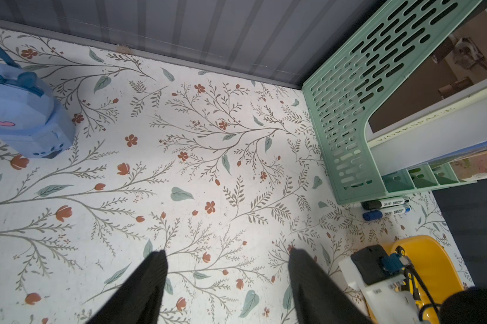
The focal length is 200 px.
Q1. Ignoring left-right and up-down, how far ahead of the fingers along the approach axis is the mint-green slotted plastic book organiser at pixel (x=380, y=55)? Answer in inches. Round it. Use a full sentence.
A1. Along the tool axis, the mint-green slotted plastic book organiser at pixel (x=380, y=55) sits beyond the tool tip by 11 inches.

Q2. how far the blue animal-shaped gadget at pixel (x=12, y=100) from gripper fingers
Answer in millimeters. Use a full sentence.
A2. The separation between the fingertips and the blue animal-shaped gadget at pixel (x=12, y=100) measures 201 millimeters.

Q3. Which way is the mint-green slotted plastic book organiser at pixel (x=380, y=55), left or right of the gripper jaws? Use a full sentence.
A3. To center on the mint-green slotted plastic book organiser at pixel (x=380, y=55), the arm must translate right.

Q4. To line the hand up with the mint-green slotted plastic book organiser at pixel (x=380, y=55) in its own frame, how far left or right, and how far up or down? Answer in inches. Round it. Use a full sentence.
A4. It's 9 inches to the right and 3 inches up in the gripper's frame.

